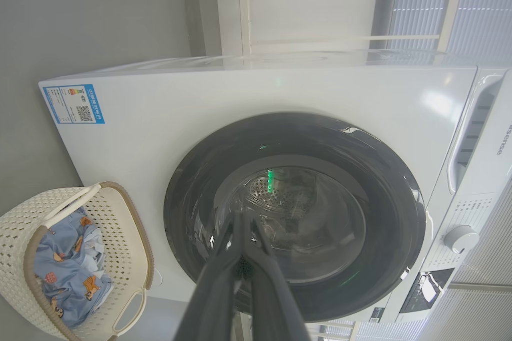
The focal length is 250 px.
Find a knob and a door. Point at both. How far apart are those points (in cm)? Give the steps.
Knob: at (461, 238), depth ≈ 40.8 cm
Door: at (378, 200), depth ≈ 38.5 cm
Offset in the image plane ≈ 17.4 cm
Depth offset = 40.8 - 38.5 = 2.3 cm
Straight-line distance = sqrt(offset in the image plane^2 + depth offset^2) = sqrt(17.4^2 + 2.3^2) = 17.6 cm
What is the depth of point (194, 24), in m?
0.807
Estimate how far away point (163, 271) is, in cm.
60.5
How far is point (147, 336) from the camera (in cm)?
76.7
